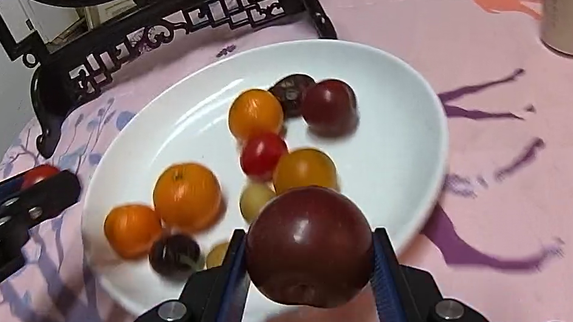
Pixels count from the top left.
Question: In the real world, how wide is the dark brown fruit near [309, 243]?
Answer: 0.04 m

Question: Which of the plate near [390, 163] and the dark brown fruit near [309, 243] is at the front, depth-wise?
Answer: the dark brown fruit

